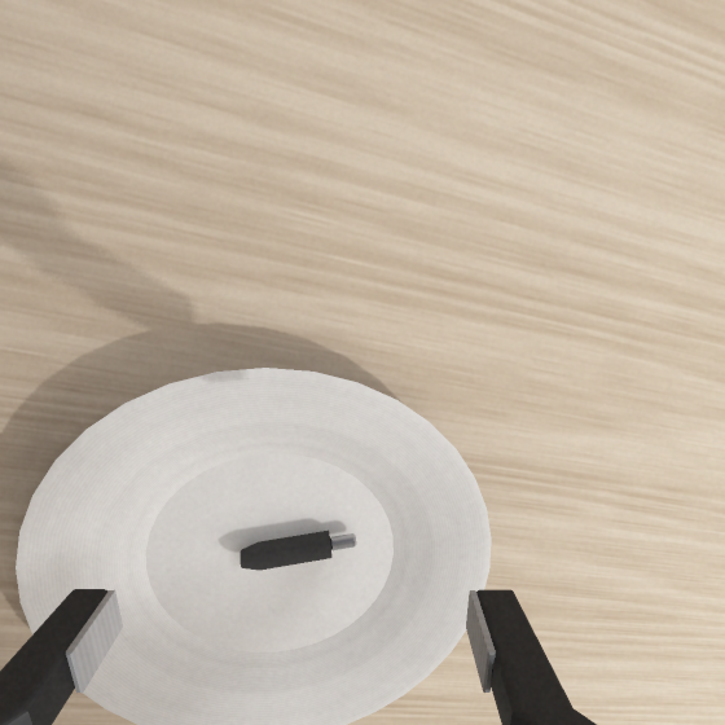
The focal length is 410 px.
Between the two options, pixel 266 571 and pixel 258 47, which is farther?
pixel 266 571

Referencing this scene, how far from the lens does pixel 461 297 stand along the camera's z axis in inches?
6.33

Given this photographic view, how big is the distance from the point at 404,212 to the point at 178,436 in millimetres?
115

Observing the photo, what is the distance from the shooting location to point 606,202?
15.7 cm

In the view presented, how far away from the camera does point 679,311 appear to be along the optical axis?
0.574ft

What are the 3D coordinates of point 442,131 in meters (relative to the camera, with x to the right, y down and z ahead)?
(0.027, -0.079, 0.142)

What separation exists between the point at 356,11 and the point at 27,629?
10.73 inches

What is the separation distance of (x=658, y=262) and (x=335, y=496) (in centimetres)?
16.3

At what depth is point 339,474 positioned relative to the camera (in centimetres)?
17.3

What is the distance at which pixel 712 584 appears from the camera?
22.8 cm

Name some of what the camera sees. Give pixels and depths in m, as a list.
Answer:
- plate [234, 490]: 0.169 m
- plug [294, 550]: 0.169 m

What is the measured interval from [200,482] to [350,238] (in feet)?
0.366

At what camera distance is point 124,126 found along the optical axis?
13.0cm

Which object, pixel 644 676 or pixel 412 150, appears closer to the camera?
pixel 412 150

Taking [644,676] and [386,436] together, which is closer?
[386,436]

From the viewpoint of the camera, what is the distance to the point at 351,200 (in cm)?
14.5

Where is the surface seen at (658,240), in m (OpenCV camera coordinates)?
(0.117, -0.048, 0.164)

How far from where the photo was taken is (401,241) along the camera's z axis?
15.2 cm
